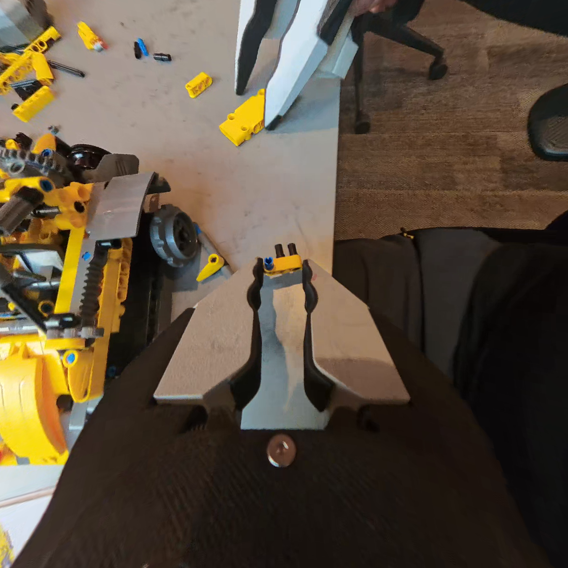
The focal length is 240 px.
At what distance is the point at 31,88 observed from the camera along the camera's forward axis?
8.89 inches

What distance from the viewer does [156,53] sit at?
0.221m

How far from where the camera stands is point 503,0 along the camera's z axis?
0.659 ft

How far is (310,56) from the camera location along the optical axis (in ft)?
0.482

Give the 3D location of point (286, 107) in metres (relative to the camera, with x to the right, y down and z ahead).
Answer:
(0.002, -0.129, 0.174)

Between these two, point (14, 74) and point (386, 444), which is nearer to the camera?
point (386, 444)

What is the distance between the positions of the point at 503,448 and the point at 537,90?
4.654ft

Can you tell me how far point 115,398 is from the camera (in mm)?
63

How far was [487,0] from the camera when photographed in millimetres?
205

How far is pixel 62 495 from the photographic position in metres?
0.047

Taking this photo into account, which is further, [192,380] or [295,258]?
[295,258]

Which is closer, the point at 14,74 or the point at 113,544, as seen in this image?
the point at 113,544

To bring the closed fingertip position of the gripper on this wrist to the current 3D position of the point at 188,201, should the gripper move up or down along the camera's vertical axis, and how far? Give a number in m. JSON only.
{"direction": "up", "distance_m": 0.049}

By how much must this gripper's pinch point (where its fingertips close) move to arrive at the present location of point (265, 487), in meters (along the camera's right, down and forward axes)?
(-0.003, 0.053, -0.108)

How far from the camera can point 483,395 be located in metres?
0.168

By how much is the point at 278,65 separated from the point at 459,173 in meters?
1.006

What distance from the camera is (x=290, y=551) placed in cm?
3.8

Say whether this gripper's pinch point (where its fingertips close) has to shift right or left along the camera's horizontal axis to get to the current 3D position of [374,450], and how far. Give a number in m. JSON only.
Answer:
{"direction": "right", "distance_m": 0.019}

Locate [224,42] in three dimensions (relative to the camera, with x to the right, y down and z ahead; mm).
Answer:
(-56, -224, 222)

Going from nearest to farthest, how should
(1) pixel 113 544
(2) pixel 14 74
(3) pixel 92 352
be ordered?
(1) pixel 113 544, (3) pixel 92 352, (2) pixel 14 74

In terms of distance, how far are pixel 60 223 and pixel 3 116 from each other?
0.241 m

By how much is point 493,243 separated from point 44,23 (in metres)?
0.525

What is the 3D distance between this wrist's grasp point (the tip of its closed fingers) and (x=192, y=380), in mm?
98

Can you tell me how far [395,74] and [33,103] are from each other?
1.279 meters

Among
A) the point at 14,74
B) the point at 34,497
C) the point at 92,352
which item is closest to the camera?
the point at 92,352

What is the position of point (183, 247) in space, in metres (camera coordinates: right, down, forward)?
(-0.066, -0.024, 0.158)

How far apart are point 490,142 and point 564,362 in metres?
1.135
